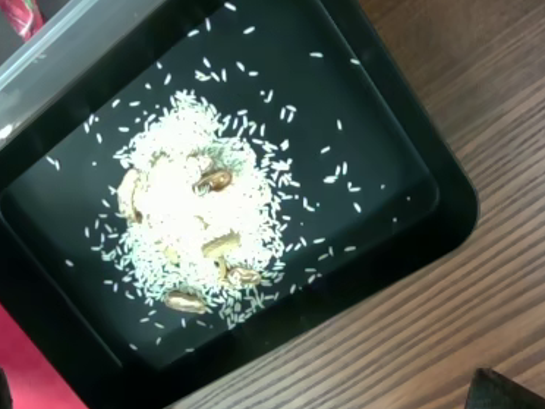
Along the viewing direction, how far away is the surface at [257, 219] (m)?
about 0.295 m

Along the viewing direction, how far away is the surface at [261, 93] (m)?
about 0.277 m

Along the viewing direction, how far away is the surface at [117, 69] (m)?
about 0.271 m

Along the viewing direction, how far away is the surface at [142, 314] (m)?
about 0.322 m

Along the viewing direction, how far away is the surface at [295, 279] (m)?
about 0.305 m

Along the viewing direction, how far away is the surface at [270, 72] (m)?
about 0.273 m

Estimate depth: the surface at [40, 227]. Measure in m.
about 0.312 m

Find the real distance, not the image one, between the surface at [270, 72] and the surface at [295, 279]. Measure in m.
about 0.128 m

